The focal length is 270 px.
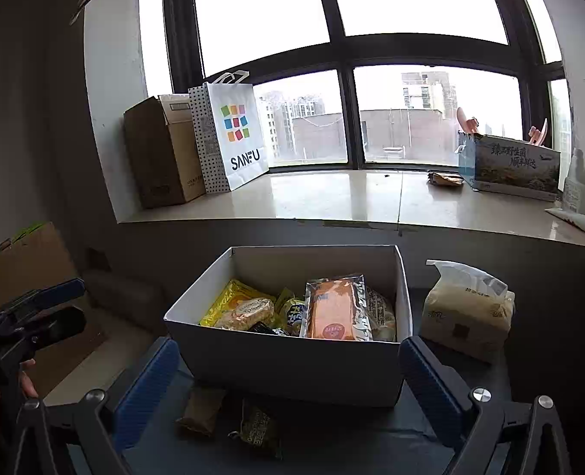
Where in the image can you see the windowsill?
(334,197)

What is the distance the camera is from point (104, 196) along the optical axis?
0.799 metres

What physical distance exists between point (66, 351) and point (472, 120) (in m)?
1.578

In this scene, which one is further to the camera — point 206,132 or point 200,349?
point 206,132

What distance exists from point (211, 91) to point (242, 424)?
90.7 centimetres

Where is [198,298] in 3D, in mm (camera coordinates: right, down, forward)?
(-139, 90, 368)

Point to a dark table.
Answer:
(334, 473)

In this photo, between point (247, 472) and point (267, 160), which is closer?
point (247, 472)

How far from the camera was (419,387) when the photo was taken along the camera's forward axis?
80mm

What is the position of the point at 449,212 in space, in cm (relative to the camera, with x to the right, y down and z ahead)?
(31.8, -5.7, 46.9)

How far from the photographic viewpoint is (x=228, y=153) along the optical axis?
0.880 meters

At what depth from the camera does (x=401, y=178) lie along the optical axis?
30.47 inches

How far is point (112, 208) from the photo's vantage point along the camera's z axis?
0.804 meters

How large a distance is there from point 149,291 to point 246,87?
0.877 metres

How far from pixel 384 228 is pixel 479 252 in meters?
0.189

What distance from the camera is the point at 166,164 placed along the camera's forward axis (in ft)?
2.637

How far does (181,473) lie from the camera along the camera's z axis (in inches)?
7.60

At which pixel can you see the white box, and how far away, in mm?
(291,362), 258 mm

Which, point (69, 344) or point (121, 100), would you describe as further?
point (121, 100)

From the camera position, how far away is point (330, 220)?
1.653 feet
